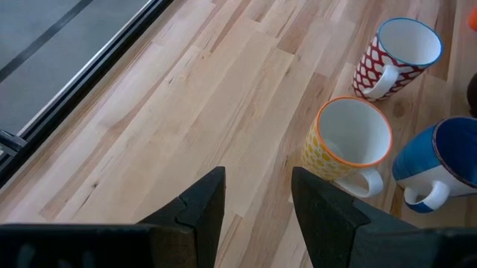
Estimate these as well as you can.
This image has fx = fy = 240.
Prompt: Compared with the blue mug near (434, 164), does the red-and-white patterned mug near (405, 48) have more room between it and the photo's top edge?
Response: no

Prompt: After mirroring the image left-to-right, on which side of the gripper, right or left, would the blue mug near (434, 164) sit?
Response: left

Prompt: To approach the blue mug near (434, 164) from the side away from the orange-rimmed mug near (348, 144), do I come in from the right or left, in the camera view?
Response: right

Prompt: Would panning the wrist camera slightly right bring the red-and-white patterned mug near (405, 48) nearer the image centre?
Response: yes

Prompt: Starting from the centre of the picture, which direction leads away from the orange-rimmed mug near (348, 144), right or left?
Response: left

